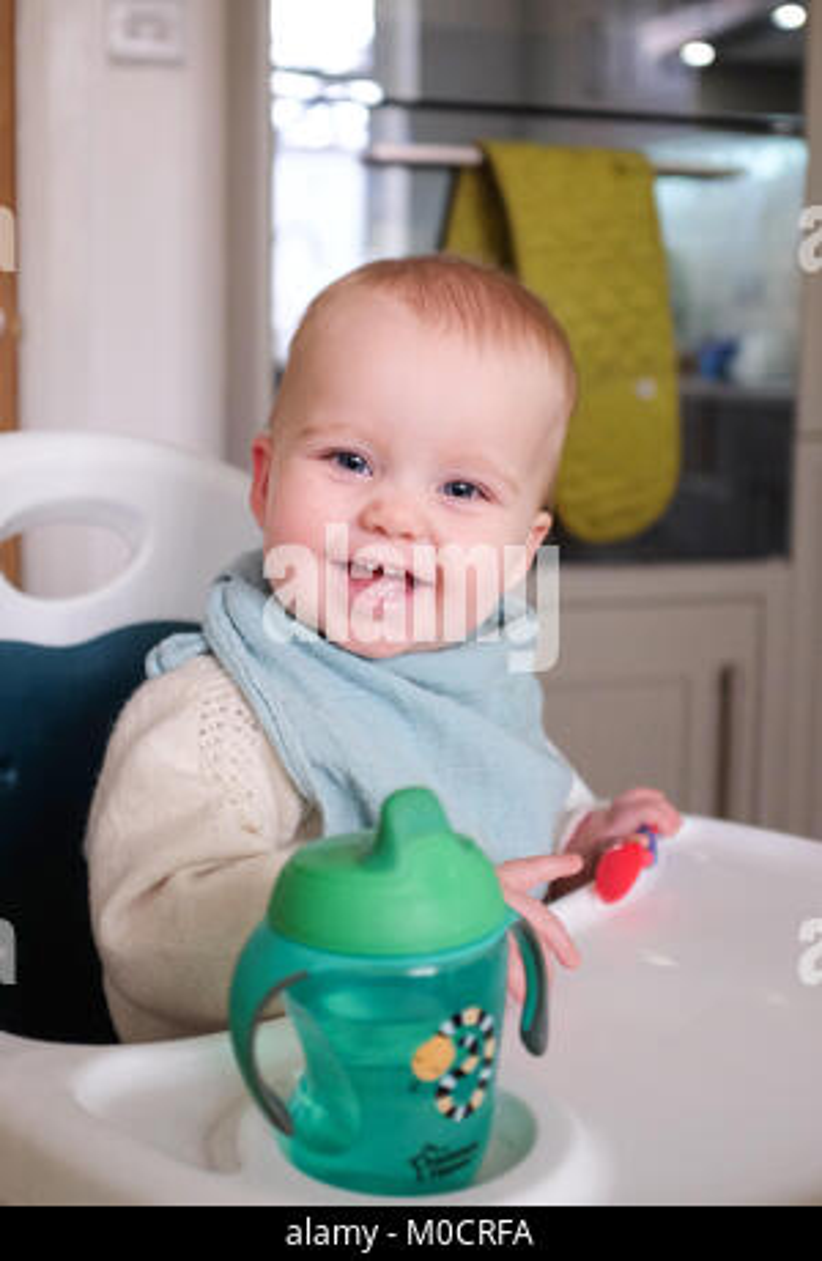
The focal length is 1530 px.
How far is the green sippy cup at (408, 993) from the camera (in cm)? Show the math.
Opposite edges: (395, 791), (395, 1197)
Physical size ≈ 13.1 cm
Size in pixels = 1197 - 791 = 406 px
Distance from the camera = focal length · physical size / size in pixels = 1530 · 13.1 / 406 = 49.4 cm
